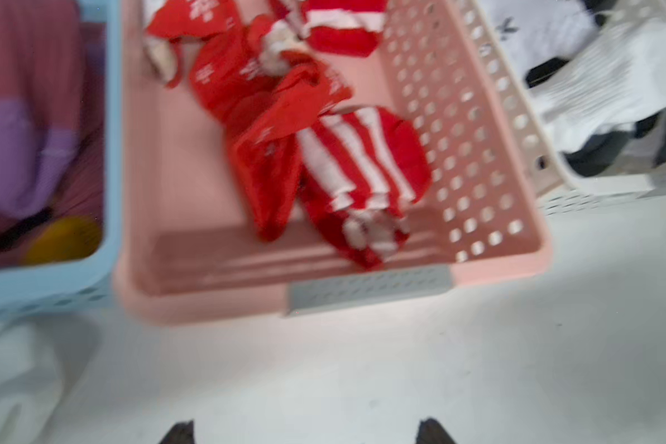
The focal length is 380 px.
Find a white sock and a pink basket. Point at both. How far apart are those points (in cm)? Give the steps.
White sock: at (636, 72), depth ≈ 24.7 cm
Pink basket: at (483, 211), depth ≈ 23.3 cm
Offset across the image ≈ 13.8 cm
Depth offset = 24.7 - 23.3 = 1.4 cm
Distance = sqrt(offset across the image^2 + depth offset^2) = sqrt(13.8^2 + 1.4^2) = 13.9 cm
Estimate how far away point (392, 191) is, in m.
0.242
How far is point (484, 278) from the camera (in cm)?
17.8
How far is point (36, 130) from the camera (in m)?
0.176
